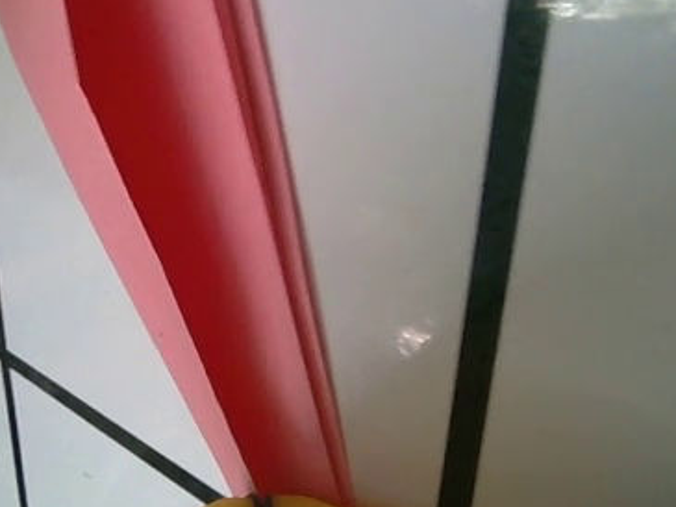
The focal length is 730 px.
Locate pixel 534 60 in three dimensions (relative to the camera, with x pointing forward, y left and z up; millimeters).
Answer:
(63, -16, 16)

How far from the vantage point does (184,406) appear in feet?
0.353

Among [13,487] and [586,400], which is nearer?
[586,400]

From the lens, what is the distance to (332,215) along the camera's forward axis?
0.081m

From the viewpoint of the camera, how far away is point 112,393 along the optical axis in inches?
4.73

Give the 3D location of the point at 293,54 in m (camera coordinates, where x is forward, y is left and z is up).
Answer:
(0.078, 0.005, 0.021)

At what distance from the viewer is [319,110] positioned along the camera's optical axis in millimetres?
78

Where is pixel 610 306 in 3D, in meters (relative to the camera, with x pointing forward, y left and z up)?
(0.065, -0.023, -0.004)

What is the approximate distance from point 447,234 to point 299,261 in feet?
0.063

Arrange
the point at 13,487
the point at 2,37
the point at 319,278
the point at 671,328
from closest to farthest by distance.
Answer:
1. the point at 671,328
2. the point at 319,278
3. the point at 2,37
4. the point at 13,487

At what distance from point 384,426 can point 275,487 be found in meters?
0.021

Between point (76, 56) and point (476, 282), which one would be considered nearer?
point (476, 282)

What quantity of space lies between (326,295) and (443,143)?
0.023 m

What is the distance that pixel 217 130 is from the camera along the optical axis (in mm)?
84

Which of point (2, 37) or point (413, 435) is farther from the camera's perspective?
point (2, 37)

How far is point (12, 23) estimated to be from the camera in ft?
0.354

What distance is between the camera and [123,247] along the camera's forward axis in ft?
0.345

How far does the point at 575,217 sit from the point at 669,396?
0.055 ft

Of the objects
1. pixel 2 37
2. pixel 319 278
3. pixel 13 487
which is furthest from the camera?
pixel 13 487

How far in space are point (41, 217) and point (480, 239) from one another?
3.16 inches

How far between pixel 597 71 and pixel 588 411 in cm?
3.0

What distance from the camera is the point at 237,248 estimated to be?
0.286 ft

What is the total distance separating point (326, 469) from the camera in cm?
8.9
